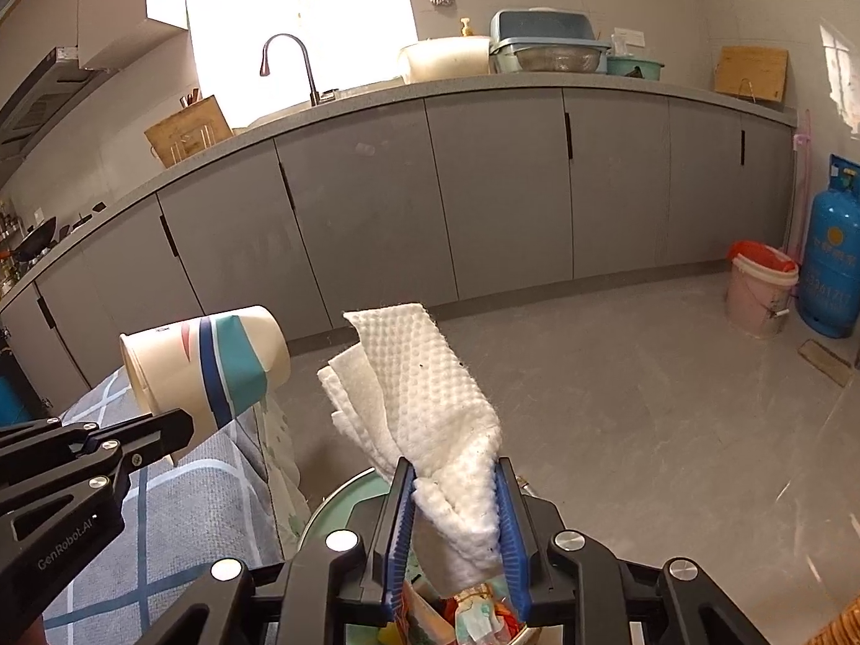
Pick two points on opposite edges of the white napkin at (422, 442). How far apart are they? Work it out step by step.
Real size ≈ 4.4 cm
Edge pixels: (377, 470), (488, 403)
Apparent size = √((488 − 377)² + (470 − 403)²) = 130 px
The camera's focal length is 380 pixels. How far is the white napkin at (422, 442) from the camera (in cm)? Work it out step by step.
Depth = focal length × real size ÷ apparent size = 380 × 4.4 ÷ 130 = 12.9 cm
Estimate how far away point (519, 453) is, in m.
0.830
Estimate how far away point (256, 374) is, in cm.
18.1
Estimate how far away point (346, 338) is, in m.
1.269
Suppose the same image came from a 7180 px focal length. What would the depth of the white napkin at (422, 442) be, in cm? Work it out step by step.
Depth = focal length × real size ÷ apparent size = 7180 × 4.4 ÷ 130 = 243.0 cm
